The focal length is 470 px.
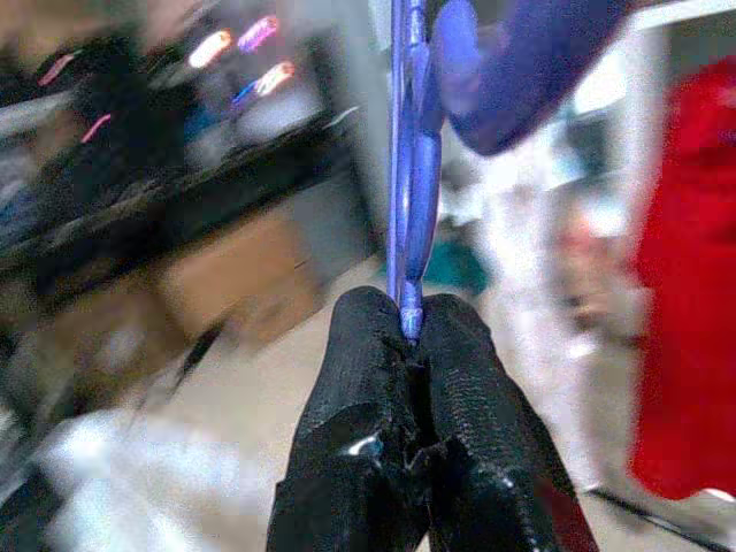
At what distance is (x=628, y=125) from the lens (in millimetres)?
983

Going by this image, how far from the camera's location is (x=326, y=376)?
70mm

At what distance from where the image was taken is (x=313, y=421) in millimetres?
63

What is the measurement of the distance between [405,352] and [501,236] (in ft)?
2.20

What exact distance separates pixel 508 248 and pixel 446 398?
0.67 metres

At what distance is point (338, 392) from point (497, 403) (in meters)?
0.02

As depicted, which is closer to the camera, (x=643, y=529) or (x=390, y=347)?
(x=390, y=347)

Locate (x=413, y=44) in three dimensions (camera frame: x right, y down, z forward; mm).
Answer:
(10, -50, 102)

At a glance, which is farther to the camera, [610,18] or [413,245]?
[413,245]

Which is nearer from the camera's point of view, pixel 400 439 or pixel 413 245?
pixel 400 439

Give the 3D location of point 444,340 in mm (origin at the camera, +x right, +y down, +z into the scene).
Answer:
(12, 12, 77)

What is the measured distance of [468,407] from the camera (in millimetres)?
62

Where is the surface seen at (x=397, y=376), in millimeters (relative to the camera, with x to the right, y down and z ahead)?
(4, 15, 68)

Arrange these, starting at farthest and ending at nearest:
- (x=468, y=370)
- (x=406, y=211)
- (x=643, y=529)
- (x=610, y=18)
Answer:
1. (x=643, y=529)
2. (x=406, y=211)
3. (x=468, y=370)
4. (x=610, y=18)

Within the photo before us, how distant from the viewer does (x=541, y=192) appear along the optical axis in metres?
0.51

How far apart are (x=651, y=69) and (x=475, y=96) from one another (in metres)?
1.07

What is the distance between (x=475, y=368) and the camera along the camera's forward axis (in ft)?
0.23

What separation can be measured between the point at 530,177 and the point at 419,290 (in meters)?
0.48

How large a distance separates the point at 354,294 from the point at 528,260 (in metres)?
0.57

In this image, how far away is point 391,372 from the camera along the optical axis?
0.07 metres

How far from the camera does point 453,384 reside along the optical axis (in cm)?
6.6

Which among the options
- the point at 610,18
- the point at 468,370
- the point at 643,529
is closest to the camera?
the point at 610,18

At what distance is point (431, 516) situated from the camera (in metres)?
0.06
